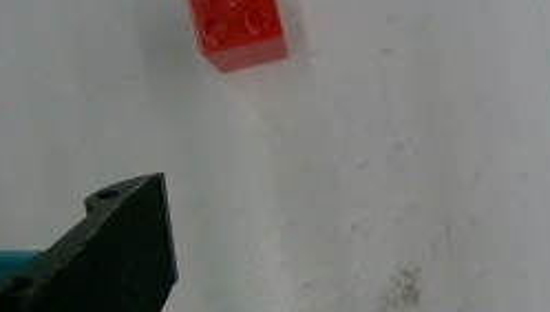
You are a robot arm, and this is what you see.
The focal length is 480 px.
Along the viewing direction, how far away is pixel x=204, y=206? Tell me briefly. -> Pixel x=204, y=206 appears at a camera distance of 22.2 centimetres.
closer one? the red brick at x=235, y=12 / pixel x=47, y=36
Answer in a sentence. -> Of pixel x=47, y=36 and the red brick at x=235, y=12, the one nearer the lens is the red brick at x=235, y=12.
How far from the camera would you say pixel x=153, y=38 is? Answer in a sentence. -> From the look of it, pixel x=153, y=38 is 22.6 centimetres from the camera.
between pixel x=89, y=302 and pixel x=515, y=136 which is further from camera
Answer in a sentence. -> From the camera's viewpoint, the farther of pixel x=89, y=302 and pixel x=515, y=136 is pixel x=515, y=136.
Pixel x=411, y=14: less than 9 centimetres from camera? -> Nope.
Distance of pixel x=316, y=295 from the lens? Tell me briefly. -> Pixel x=316, y=295 sits 21.7 centimetres from the camera.
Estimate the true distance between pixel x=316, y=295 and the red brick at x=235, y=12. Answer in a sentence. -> A string stretched from pixel x=316, y=295 to the red brick at x=235, y=12 would measure 12.6 centimetres.
